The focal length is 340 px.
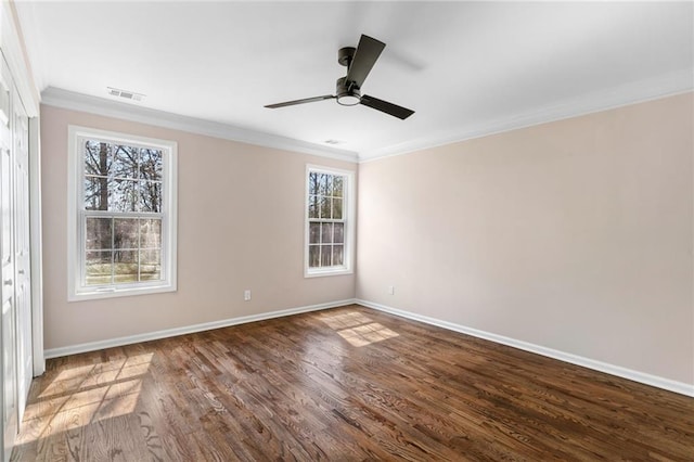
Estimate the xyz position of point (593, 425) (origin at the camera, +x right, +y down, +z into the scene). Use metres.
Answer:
(1.68, 1.32, 2.32)

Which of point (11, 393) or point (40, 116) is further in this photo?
point (40, 116)

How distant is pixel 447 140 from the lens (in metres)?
4.47

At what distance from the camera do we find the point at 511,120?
382cm

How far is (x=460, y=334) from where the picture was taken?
4.24 metres

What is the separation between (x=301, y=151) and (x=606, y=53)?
3.66m

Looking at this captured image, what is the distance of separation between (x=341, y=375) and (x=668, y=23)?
341 centimetres

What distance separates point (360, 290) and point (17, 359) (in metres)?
4.28

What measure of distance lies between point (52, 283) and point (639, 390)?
533 cm

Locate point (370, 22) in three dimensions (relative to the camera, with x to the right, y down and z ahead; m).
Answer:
(0.15, -1.30, 2.13)

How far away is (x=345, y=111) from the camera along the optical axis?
3711 millimetres

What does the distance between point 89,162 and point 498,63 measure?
3990 mm

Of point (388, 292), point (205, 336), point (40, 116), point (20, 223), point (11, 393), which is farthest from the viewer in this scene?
point (388, 292)

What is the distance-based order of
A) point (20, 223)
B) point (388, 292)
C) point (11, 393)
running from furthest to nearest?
point (388, 292) > point (20, 223) > point (11, 393)

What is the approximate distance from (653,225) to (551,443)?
2.09 metres

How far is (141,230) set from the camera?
3.89 meters

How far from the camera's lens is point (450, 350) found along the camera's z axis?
12.0 feet

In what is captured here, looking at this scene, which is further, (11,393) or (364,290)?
(364,290)

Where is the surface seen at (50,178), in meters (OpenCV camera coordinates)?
(-2.83, -0.50, 3.27)

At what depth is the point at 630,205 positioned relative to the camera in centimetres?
305

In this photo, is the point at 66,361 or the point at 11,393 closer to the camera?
the point at 11,393

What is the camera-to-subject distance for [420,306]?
15.8ft

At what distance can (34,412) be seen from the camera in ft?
7.74
